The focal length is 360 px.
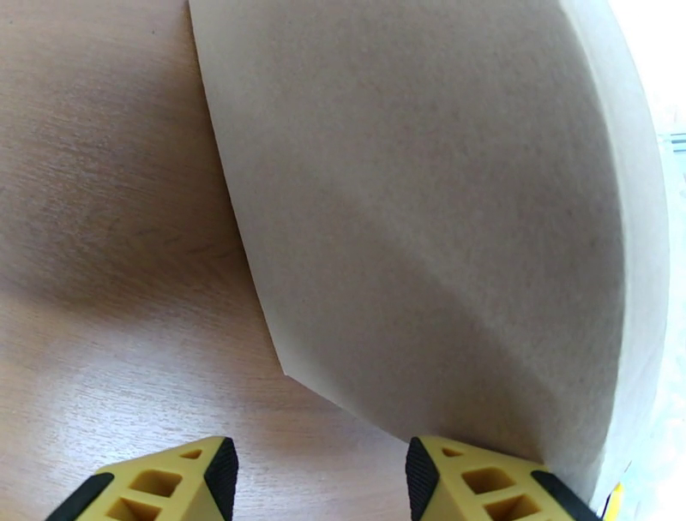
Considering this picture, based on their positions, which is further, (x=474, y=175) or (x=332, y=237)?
(x=332, y=237)

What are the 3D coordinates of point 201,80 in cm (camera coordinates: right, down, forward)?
(-6.5, -10.0, 16.3)

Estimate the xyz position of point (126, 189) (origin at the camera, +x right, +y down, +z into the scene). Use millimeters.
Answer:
(-94, -38, 149)

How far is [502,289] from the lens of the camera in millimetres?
64

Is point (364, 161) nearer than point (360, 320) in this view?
Yes

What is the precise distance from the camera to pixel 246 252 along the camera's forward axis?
0.175 meters

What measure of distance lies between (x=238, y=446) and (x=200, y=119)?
17.7cm

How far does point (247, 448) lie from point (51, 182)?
0.572ft

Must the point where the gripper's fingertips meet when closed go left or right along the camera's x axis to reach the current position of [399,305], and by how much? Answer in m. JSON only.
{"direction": "right", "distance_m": 0.017}

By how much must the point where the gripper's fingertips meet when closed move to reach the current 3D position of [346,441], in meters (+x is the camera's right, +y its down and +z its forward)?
(0.011, 0.062, 0.124)

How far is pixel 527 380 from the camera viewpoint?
6.4 centimetres

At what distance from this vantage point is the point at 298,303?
145mm

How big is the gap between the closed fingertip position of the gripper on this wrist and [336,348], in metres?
0.045

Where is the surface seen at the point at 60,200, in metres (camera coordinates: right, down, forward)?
(-0.125, -0.033, 0.132)

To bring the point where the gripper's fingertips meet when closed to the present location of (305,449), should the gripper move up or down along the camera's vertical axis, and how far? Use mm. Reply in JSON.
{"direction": "down", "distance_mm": 61}

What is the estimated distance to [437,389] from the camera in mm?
90

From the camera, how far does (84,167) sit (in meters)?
0.137

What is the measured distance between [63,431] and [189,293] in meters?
0.105

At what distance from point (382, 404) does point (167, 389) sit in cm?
10.9

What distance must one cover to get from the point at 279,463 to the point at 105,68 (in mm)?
242

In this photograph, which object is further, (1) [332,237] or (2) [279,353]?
(2) [279,353]

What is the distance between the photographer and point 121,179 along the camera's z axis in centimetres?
14.8

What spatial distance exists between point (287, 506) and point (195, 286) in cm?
15.2

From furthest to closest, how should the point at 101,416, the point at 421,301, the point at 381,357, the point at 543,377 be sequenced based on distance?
the point at 101,416, the point at 381,357, the point at 421,301, the point at 543,377

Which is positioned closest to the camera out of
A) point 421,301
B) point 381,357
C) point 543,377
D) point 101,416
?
point 543,377

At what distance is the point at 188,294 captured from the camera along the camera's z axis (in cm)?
16.7

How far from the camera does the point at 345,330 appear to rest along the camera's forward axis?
0.400 feet
